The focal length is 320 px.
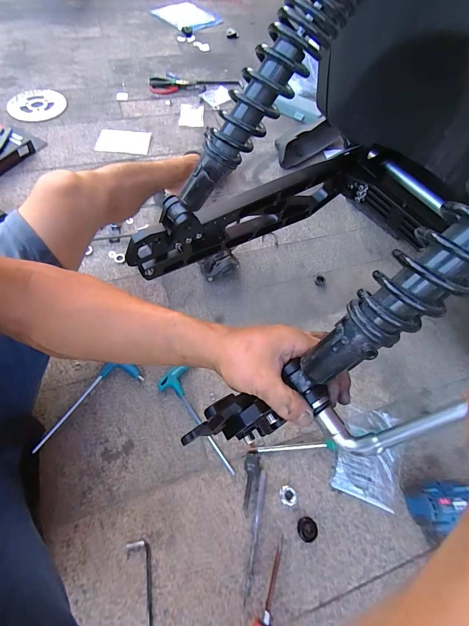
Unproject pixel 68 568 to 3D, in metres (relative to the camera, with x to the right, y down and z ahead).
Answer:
(-0.233, 0.348, 0.483)

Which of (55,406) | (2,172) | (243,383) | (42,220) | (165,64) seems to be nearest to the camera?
(243,383)

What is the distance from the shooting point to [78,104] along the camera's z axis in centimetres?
90.9

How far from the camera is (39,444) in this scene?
531mm

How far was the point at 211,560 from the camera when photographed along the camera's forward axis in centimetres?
51.1

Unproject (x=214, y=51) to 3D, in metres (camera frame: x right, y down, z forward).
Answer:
(-0.084, -1.081, 1.167)

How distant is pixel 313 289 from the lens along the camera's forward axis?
727 millimetres

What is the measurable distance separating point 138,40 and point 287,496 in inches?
61.30

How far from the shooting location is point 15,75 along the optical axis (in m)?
0.908

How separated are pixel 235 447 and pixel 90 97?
109.4 cm

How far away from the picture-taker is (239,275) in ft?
2.341

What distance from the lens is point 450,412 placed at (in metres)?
0.239

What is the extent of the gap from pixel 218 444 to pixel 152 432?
114 mm

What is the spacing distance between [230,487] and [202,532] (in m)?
0.070

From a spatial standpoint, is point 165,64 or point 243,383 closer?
point 243,383

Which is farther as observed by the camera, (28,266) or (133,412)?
(133,412)

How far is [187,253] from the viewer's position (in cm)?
42.5

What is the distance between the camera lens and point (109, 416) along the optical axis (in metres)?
0.568

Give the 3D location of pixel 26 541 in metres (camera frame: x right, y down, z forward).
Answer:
(-0.250, 0.267, 0.408)

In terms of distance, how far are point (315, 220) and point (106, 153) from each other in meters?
0.616

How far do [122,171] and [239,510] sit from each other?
618 millimetres

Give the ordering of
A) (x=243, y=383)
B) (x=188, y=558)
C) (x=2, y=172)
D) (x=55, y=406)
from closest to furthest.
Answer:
(x=243, y=383), (x=188, y=558), (x=55, y=406), (x=2, y=172)

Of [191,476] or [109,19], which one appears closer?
[191,476]
